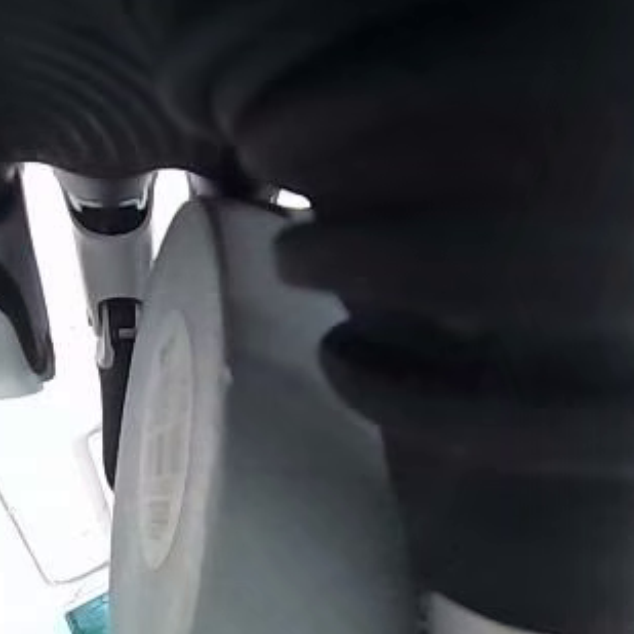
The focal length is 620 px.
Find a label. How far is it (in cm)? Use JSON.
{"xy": [167, 411], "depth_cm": 9.2}
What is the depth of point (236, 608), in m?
0.072
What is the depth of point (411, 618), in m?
0.074
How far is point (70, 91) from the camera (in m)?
0.067
